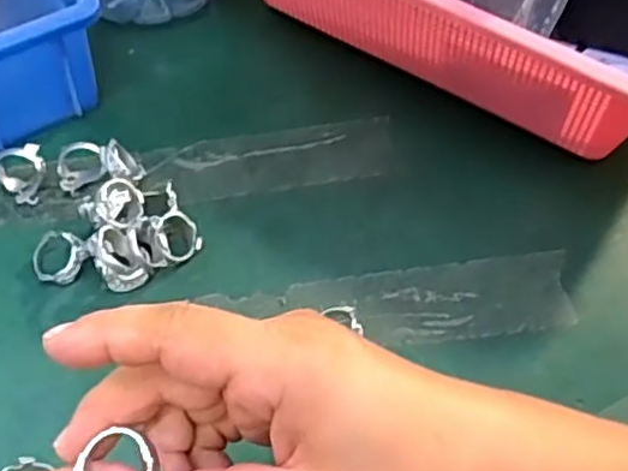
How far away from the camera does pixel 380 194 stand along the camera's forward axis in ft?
1.324

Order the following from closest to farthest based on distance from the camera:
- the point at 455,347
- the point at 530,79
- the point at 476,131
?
the point at 455,347
the point at 530,79
the point at 476,131

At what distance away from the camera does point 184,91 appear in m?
0.445

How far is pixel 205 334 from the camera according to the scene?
0.660 ft

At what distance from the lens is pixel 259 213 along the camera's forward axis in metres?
0.384

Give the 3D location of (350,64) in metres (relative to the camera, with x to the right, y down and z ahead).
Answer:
(0.023, -0.110, 0.471)

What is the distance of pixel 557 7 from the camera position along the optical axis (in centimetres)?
41.3

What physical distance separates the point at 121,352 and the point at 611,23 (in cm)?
36.7

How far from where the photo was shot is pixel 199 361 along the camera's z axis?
0.659 feet

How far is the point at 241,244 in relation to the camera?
372mm

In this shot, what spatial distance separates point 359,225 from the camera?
15.36 inches

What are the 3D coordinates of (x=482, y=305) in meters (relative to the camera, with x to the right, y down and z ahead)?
(0.083, 0.035, 0.362)

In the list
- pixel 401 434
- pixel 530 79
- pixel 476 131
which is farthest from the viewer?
pixel 476 131

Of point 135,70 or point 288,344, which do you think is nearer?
point 288,344

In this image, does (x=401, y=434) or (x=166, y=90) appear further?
(x=166, y=90)

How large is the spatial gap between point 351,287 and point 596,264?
129 millimetres

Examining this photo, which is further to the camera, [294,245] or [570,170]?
[570,170]

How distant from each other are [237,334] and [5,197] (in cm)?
23.4

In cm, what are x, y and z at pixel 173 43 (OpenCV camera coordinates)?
(-9.0, -12.2, 46.4)

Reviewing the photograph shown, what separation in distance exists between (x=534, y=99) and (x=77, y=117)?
0.257 m

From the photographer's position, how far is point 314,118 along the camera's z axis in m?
0.438

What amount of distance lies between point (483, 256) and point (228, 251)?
13.1 cm

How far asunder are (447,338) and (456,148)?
0.125 metres
